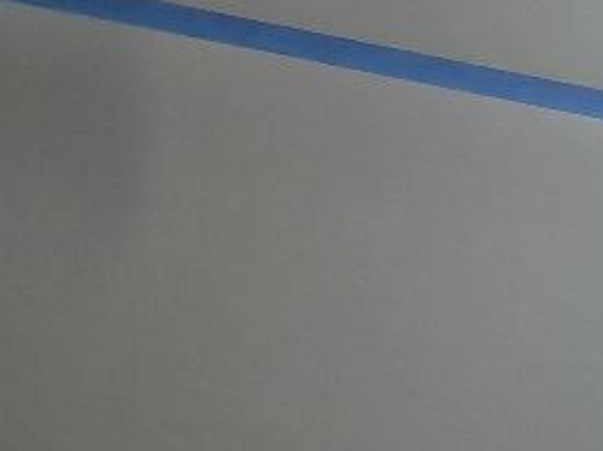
Looking through the camera, the spot at (312, 322) is about 13.0 in away.
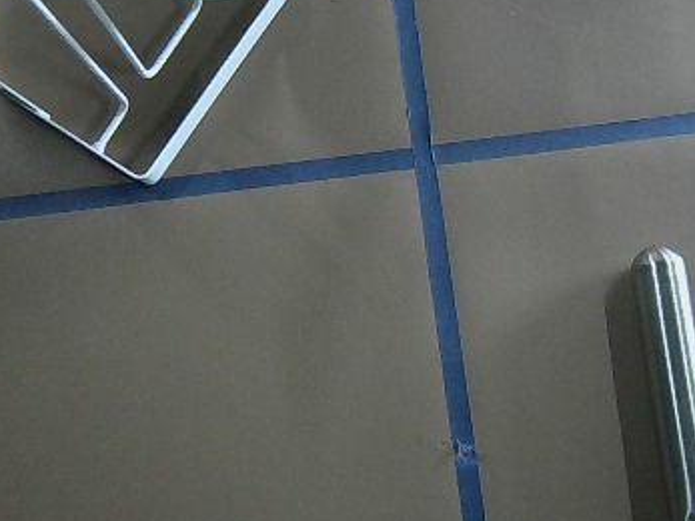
Looking through the camera, the spot at (527, 411) is about 16.0 in away.
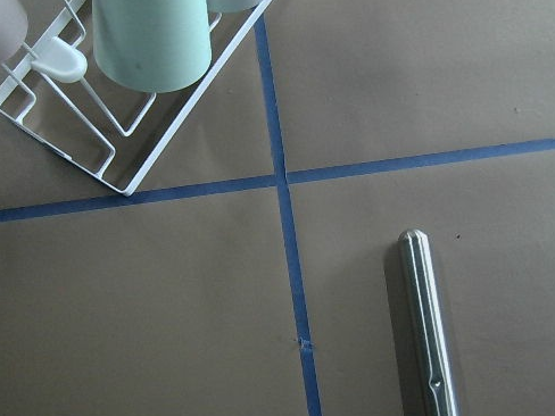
Looking through the camera, the spot at (337, 298) is about 16.4 in away.
